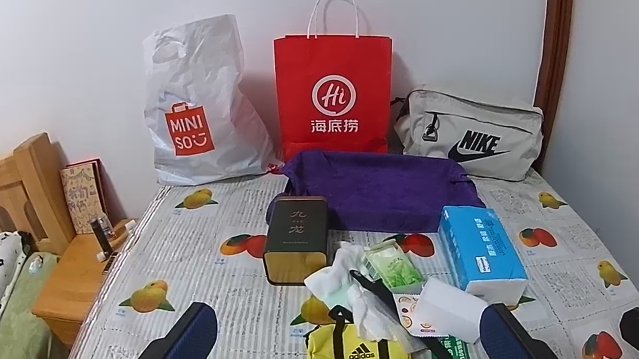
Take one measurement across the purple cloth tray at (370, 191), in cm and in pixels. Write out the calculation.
True span ~ 34.6 cm
Opposite edges: (286, 187), (479, 198)
Span in pixels = sqrt((479 - 286)**2 + (198 - 187)**2) = 193 px
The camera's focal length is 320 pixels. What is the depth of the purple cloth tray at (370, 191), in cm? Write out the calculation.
Depth = focal length * true span / span in pixels = 320 * 34.6 / 193 = 57.4 cm
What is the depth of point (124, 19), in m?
0.50
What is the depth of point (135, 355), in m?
0.29
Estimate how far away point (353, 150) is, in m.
0.66
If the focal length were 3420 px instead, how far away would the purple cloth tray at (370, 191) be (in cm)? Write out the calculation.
Depth = focal length * true span / span in pixels = 3420 * 34.6 / 193 = 613.1 cm
